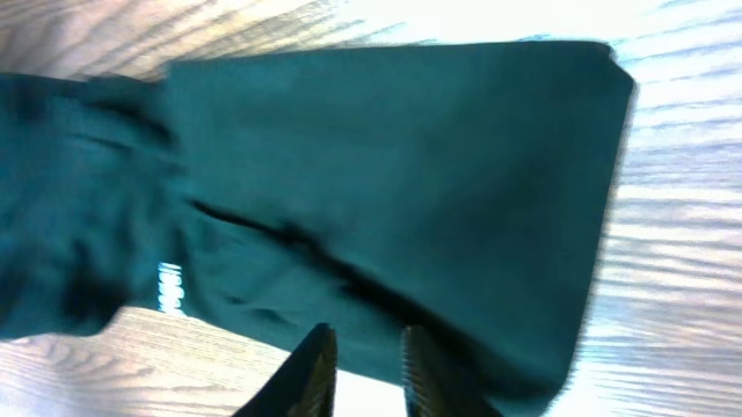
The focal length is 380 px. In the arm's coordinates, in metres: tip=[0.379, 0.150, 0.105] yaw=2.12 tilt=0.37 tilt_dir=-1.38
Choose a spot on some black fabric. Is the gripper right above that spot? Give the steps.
Black fabric: at (359, 189)
Where the gripper would land: (439, 218)
Error right in the picture ≈ -0.043 m
Error up in the picture ≈ 0.011 m
Picture right, in the arm's axes = (cos(yaw), sin(yaw)) = (cos(2.12), sin(2.12)) = (-0.522, 0.853)
Picture up, in the arm's axes = (-sin(yaw), cos(yaw)) = (-0.853, -0.522)
Move = error right × picture right + error up × picture up = -0.043 × (-0.522, 0.853) + 0.011 × (-0.853, -0.522) = (0.013, -0.042) m
Goal = tip + move = (0.379, 0.150) + (0.013, -0.042) = (0.392, 0.108) m
Length of the move = √(0.013² + (-0.042)²) = 0.044 m
Lined up (within 0.02 m)? 0.044 ≥ 0.02, so no
